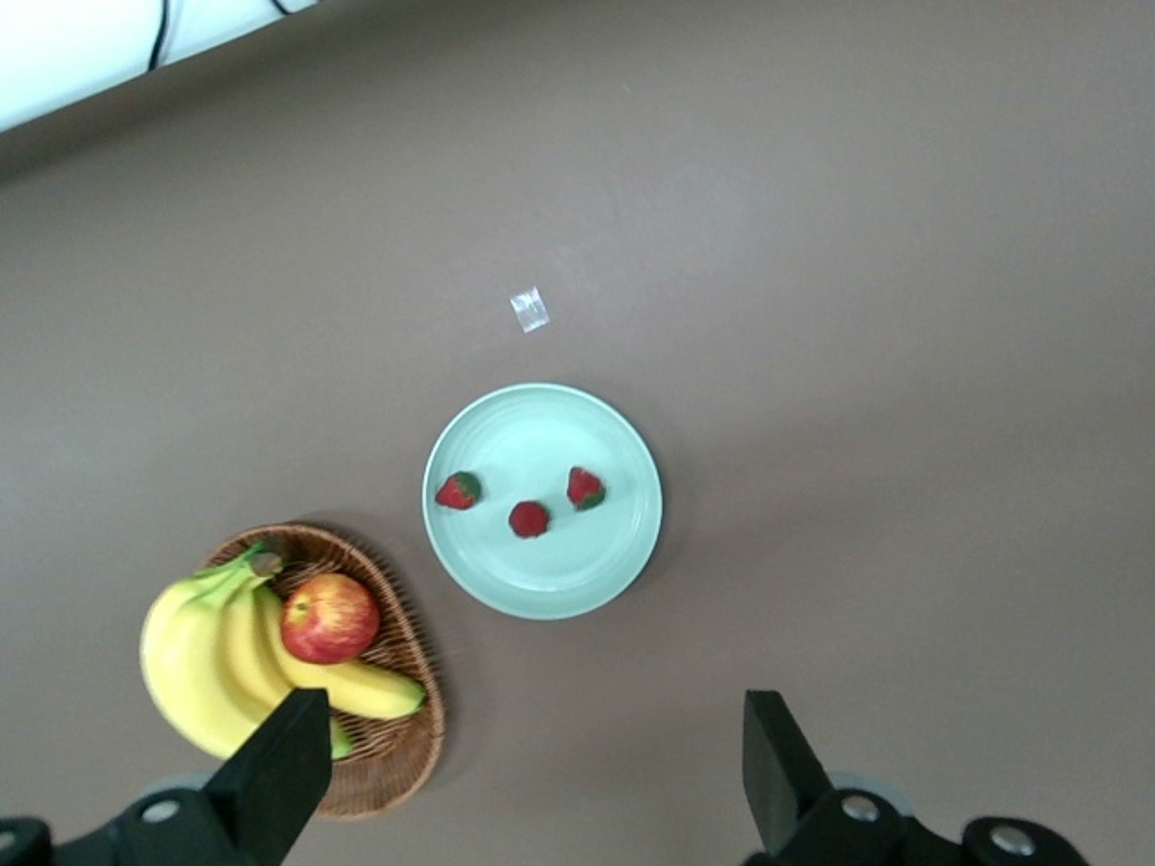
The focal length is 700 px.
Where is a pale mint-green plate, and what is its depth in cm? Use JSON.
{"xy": [524, 433], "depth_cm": 58.7}
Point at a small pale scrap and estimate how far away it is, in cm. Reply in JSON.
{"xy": [527, 305], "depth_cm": 57.6}
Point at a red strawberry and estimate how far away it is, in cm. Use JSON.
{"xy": [587, 491], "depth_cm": 56.4}
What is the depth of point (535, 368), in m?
0.583
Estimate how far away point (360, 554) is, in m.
0.584
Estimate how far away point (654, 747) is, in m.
0.621
